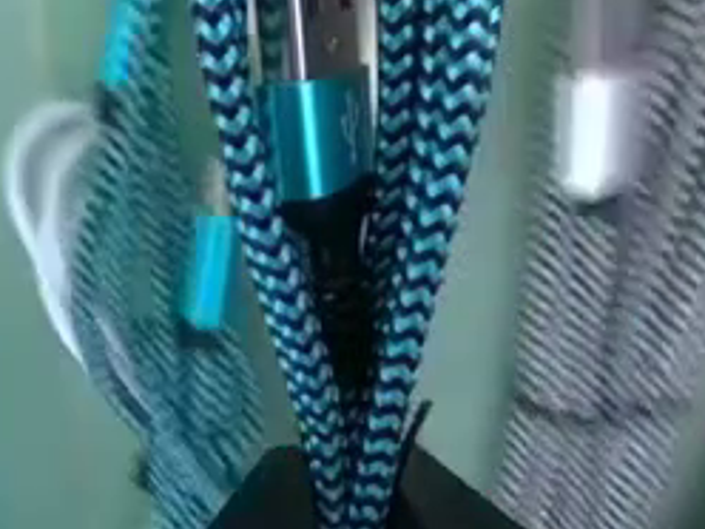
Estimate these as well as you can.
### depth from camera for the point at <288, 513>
8.3 cm.

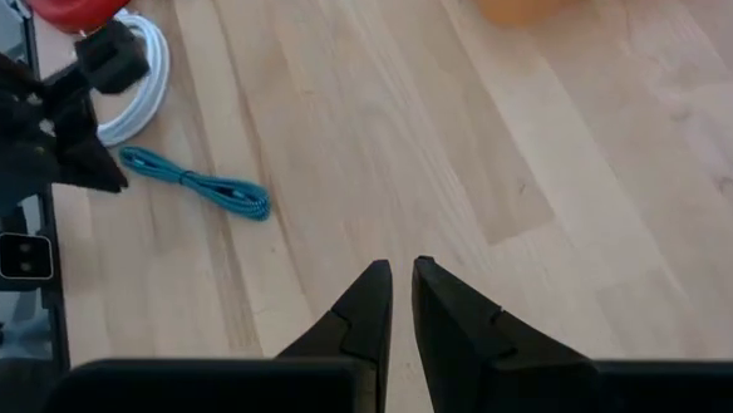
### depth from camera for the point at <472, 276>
28.3 cm.

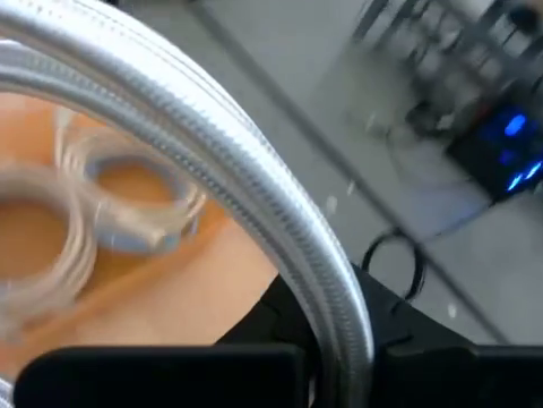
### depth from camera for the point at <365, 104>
219.7 cm.

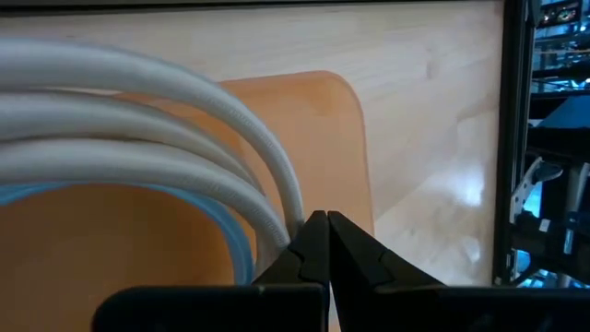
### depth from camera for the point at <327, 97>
17.5 cm.

